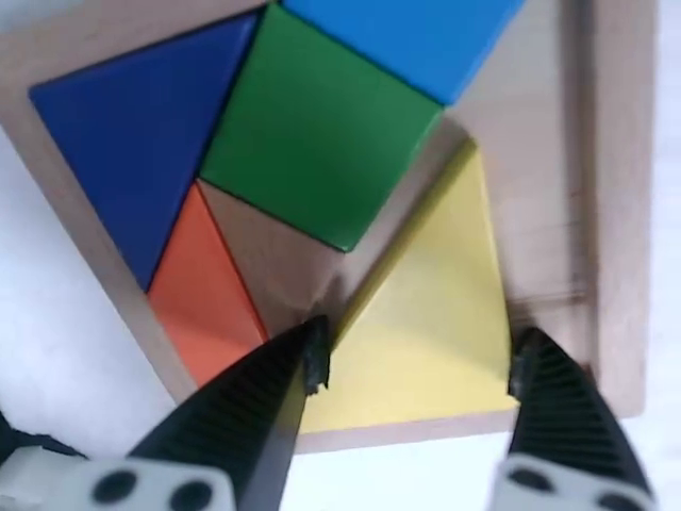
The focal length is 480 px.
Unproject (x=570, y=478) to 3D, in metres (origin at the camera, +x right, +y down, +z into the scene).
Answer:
(0.034, 0.035, 0.075)

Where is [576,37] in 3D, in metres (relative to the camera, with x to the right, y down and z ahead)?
(0.038, -0.037, 0.082)

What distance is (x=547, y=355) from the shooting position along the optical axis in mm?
107

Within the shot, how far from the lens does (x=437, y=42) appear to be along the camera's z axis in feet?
0.267

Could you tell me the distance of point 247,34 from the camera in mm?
84

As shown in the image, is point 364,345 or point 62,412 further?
point 62,412

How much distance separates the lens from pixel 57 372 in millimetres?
152

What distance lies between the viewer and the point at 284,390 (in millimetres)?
98

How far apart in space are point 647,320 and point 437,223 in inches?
2.18

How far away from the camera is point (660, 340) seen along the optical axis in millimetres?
114

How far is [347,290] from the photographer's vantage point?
11.9 centimetres

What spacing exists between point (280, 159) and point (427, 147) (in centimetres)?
3.0

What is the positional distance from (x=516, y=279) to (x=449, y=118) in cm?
4.2

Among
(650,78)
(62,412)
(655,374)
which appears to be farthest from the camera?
(62,412)

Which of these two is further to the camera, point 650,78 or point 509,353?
point 509,353

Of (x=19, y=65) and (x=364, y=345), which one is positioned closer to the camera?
(x=19, y=65)

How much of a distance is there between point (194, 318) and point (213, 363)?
0.054ft

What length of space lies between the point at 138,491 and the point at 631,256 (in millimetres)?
102

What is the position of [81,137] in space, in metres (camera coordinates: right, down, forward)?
(-0.056, -0.024, 0.100)

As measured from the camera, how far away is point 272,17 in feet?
0.270

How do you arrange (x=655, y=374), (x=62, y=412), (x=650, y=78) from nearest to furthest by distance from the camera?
(x=650, y=78) → (x=655, y=374) → (x=62, y=412)

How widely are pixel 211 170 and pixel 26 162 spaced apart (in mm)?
43

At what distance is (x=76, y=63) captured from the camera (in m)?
0.092
